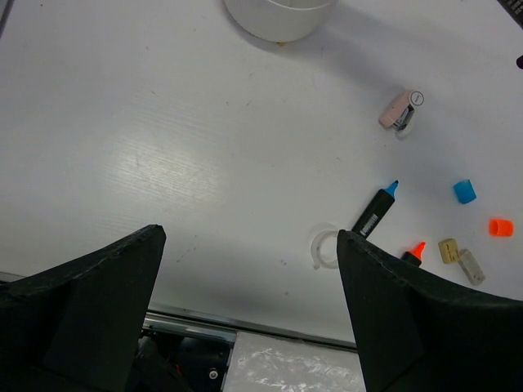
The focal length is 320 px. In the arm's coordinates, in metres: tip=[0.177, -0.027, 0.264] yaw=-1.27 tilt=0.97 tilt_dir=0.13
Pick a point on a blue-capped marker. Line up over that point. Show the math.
Blue-capped marker: at (382, 202)
Going straight down, the gripper lands at: (207, 225)
Gap right in the picture ≈ 0.234 m
Gap up in the picture ≈ 0.032 m
Picture right, in the arm's axes = (cos(yaw), sin(yaw)) = (cos(-1.27), sin(-1.27)) = (0.296, -0.955)
Picture up, in the arm's axes = (-sin(yaw), cos(yaw)) = (0.955, 0.296)
Move = gap right × picture right + gap up × picture up = 0.234 × (0.296, -0.955) + 0.032 × (0.955, 0.296) = (0.100, -0.214) m
Goal = tip + move = (0.177, -0.027) + (0.100, -0.214) = (0.277, -0.241) m
Distance to move = √(0.100² + (-0.214)²) = 0.236 m
Lined up before moving (within 0.02 m)? 0.236 ≥ 0.02, so no
